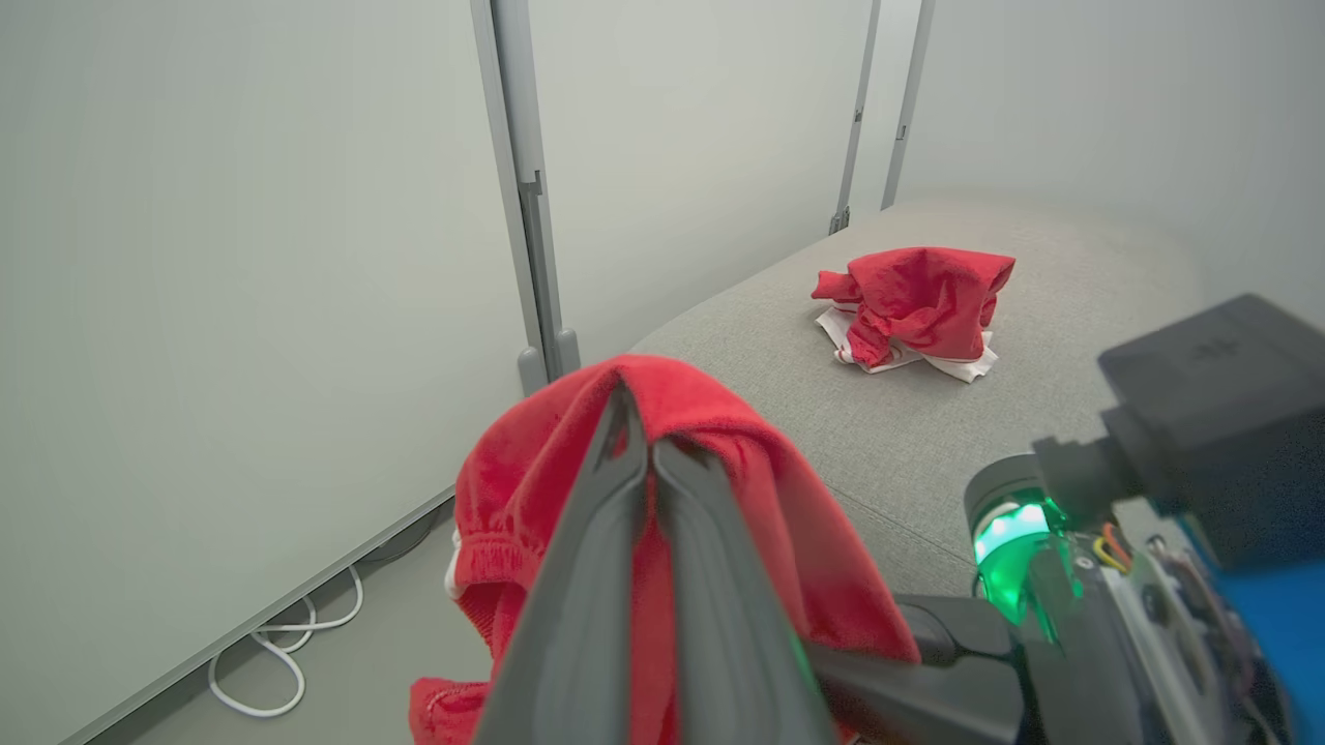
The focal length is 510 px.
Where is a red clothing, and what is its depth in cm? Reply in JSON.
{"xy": [922, 291], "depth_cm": 46.4}
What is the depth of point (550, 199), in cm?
74.3
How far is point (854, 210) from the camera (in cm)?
154.7
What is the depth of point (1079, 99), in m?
1.036
